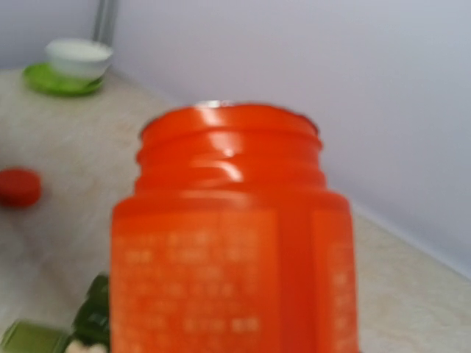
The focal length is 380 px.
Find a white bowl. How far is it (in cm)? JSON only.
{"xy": [74, 58], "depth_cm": 59.9}
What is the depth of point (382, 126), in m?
0.548
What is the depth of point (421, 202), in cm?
54.2
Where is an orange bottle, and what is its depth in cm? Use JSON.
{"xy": [232, 257], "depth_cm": 5.5}
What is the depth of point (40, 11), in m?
0.696
